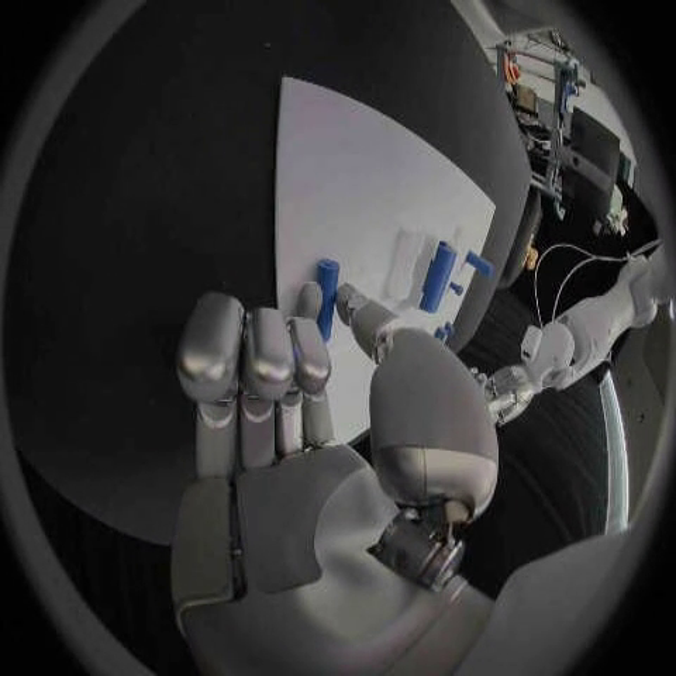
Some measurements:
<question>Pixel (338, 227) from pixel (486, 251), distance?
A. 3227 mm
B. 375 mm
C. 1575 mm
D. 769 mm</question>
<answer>B. 375 mm</answer>
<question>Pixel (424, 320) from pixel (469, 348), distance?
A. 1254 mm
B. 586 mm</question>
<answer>A. 1254 mm</answer>
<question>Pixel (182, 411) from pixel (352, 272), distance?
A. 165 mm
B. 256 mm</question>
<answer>A. 165 mm</answer>
